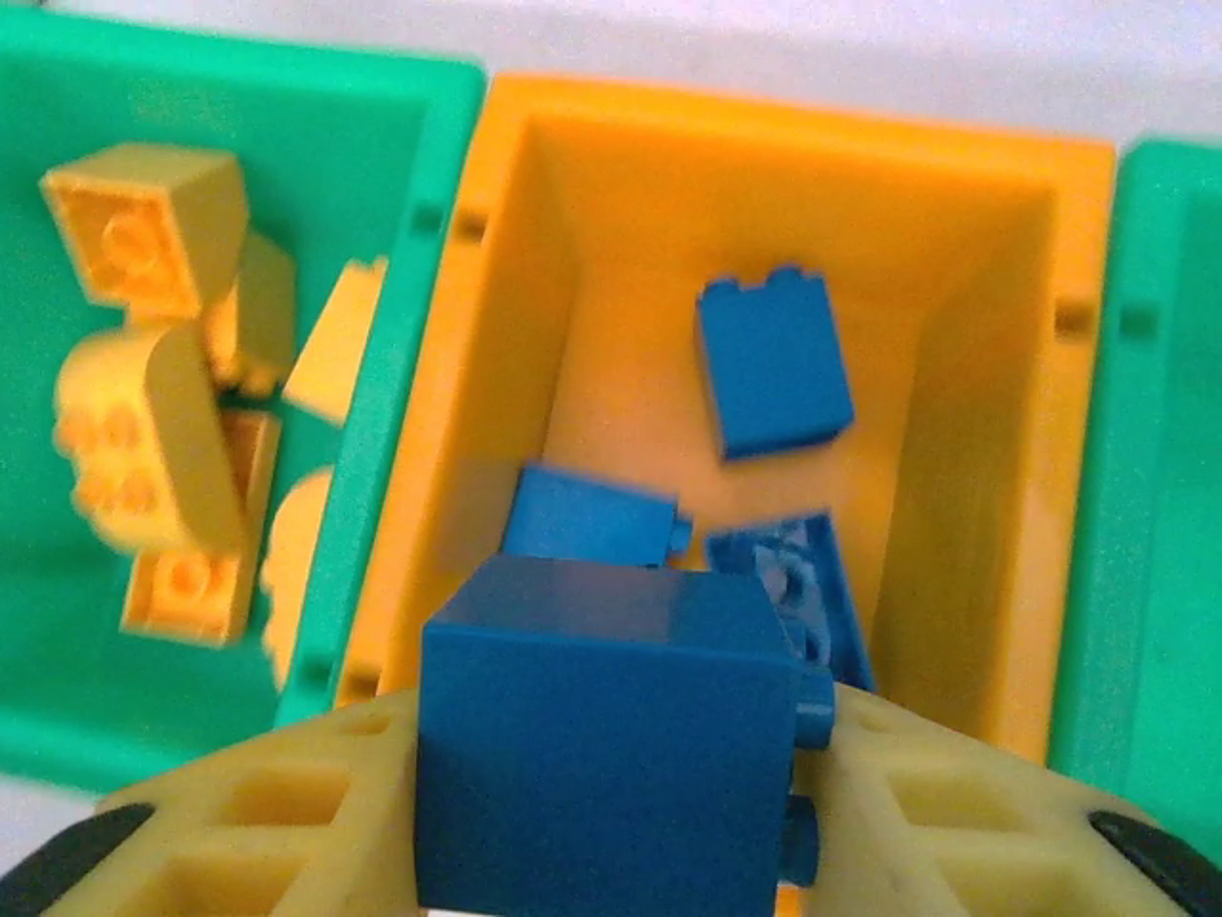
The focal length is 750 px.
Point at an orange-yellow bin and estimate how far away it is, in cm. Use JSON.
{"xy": [608, 199], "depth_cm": 17.2}
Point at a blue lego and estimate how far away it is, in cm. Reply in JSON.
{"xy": [770, 344], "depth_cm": 17.8}
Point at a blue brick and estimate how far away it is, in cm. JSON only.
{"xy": [569, 516], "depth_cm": 17.8}
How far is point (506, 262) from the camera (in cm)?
15.2
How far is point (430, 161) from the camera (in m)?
0.149
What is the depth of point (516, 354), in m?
0.171
